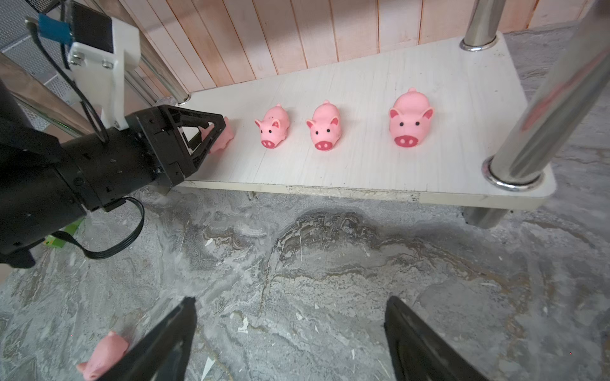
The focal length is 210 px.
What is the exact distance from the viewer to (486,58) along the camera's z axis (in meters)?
0.213

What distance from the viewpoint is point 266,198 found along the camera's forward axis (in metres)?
0.310

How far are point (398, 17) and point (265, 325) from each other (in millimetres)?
470

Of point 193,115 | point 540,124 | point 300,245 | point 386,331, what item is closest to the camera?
point 386,331

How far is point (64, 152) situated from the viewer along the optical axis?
0.156 meters

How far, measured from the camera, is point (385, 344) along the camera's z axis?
0.176 meters

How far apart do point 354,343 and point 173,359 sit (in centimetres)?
16.5

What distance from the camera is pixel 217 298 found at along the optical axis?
25.2 centimetres

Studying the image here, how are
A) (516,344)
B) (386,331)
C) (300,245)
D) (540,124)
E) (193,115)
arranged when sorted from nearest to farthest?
(386,331) < (540,124) < (516,344) < (193,115) < (300,245)

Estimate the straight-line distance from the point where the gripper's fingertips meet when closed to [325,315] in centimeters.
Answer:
12.8

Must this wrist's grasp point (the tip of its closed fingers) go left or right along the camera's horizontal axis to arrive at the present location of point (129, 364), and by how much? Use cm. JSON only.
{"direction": "left", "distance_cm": 4.2}

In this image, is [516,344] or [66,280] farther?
[66,280]

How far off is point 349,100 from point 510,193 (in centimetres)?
17.0

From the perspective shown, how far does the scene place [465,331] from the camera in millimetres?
163

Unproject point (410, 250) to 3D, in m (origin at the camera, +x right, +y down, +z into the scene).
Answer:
(0.115, 0.056, 0.206)

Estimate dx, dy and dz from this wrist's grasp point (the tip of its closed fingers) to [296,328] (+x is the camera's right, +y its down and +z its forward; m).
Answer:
(0.003, 0.076, 0.110)

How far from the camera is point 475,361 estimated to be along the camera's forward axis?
15.3 cm

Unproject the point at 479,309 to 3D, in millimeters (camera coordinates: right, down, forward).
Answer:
(147, 89, 167)

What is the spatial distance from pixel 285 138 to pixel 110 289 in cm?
34.1

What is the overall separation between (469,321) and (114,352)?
35.6 cm

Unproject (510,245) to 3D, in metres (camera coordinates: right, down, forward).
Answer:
(0.185, 0.046, 0.181)

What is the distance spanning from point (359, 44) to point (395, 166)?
0.330 meters

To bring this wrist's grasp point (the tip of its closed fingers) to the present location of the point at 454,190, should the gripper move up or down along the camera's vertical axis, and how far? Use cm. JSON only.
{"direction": "up", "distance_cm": 4.9}

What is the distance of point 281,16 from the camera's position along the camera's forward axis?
0.425m

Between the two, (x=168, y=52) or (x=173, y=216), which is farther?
(x=168, y=52)

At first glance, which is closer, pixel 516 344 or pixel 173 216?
pixel 516 344

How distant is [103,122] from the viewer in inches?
7.60
